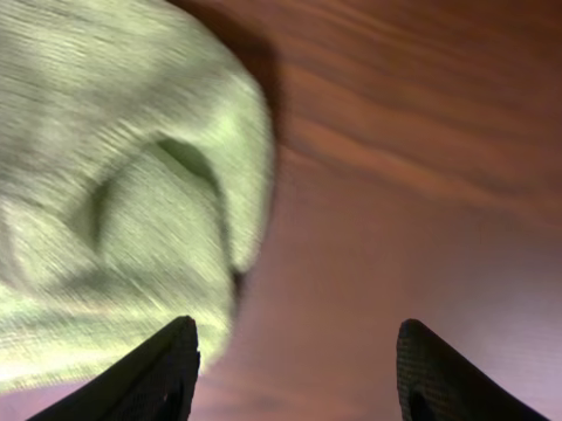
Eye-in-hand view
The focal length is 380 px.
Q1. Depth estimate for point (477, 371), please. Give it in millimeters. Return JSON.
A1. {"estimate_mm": 67}

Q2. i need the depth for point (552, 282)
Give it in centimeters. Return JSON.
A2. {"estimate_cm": 26.9}

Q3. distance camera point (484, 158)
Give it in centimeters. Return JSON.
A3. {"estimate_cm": 23.4}

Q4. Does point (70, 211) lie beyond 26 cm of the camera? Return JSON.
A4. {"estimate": false}

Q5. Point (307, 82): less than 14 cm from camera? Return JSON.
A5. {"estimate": false}

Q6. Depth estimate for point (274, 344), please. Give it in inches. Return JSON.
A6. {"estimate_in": 10.6}

